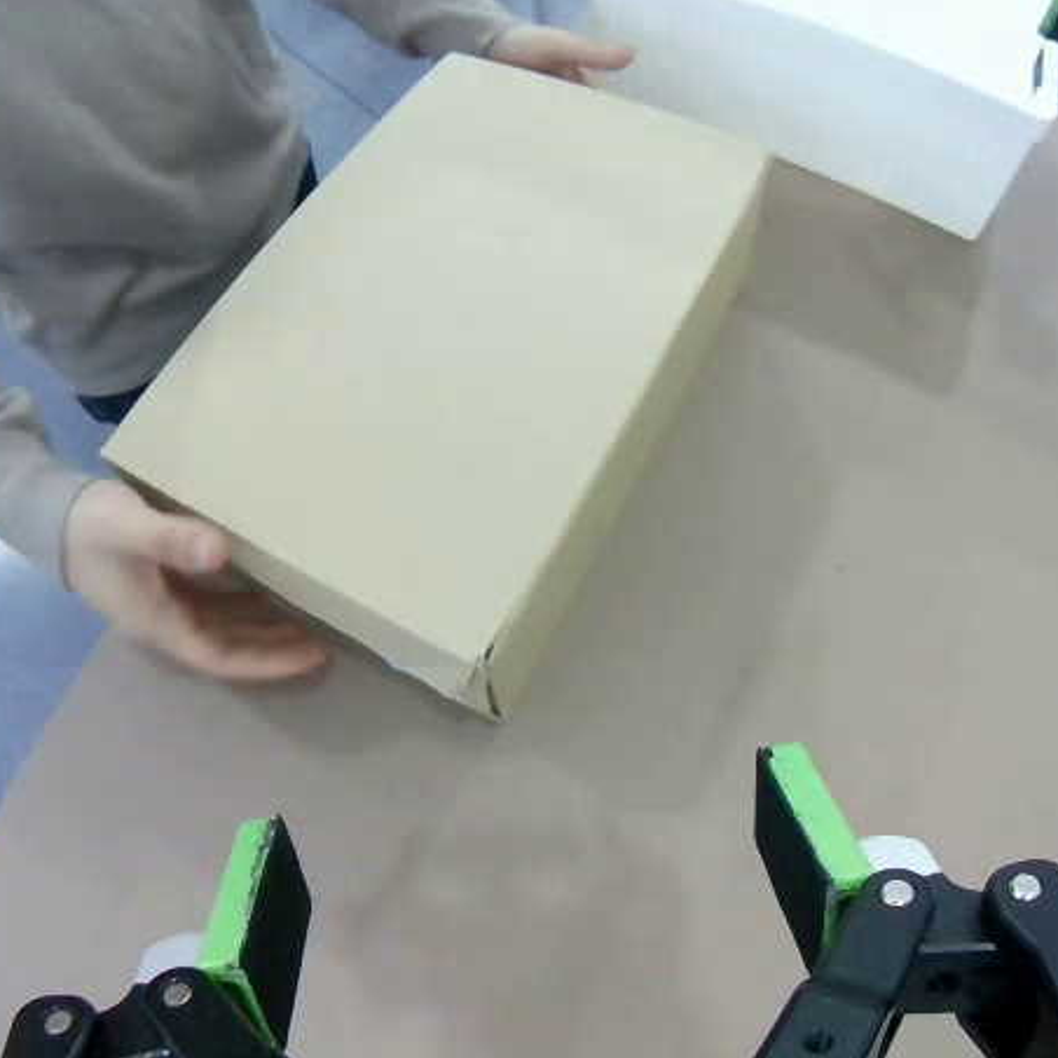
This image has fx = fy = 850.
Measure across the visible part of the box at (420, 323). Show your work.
True size ≈ 22.7 cm
Opposite edges: (271, 241), (651, 450)
Size in pixels = √((651 - 271)² + (450 - 241)²) = 434 px
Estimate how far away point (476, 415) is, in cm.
37.5
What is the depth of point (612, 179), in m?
0.42
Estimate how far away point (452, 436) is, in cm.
37.1
